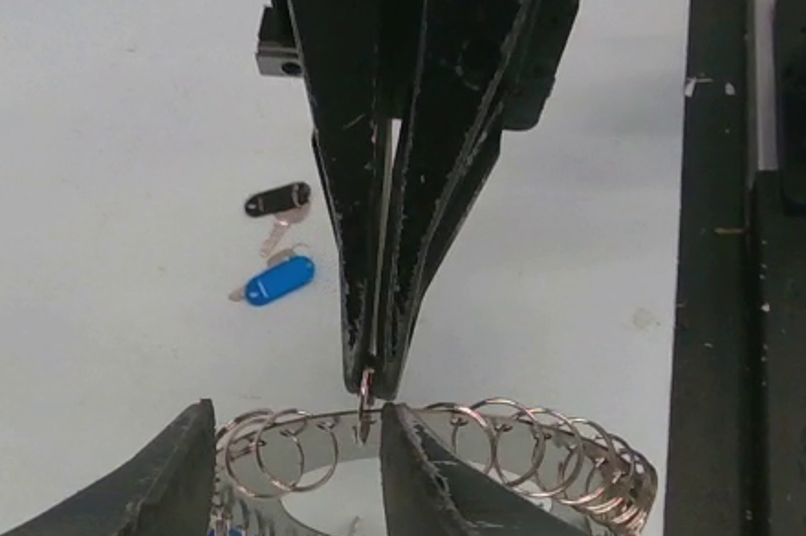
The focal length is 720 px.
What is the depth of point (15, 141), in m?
0.618
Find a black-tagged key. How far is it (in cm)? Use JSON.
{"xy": [279, 200], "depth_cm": 49.9}
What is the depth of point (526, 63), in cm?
17.1
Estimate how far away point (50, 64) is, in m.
0.670
